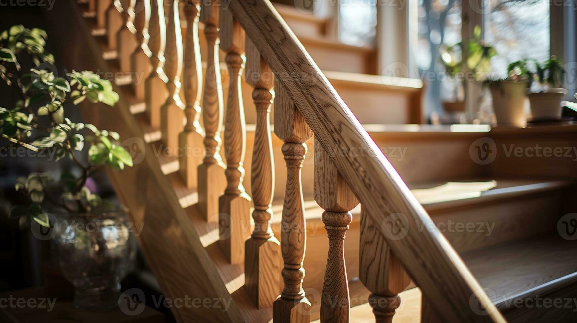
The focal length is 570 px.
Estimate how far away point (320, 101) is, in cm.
132.4
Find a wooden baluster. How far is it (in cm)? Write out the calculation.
Location: (261, 189)
Endpoints: (247, 37), (263, 307)
Size in the image = √((263 − 247)² + (307 − 37)²) = 270 px
Actual size ≈ 72.0 cm
Depth = focal length × actual size / size in the image = 570 × 72.0 / 270 = 152.0 cm
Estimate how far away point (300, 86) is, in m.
1.365
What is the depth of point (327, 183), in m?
1.318
